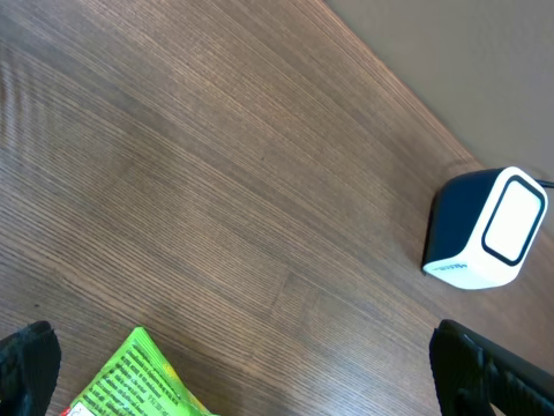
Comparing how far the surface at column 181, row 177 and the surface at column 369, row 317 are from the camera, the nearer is the surface at column 181, row 177.
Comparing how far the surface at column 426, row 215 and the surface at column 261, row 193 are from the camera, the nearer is the surface at column 261, row 193.
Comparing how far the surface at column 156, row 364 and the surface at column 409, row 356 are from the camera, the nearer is the surface at column 156, row 364.
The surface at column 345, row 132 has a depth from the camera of 40 cm.
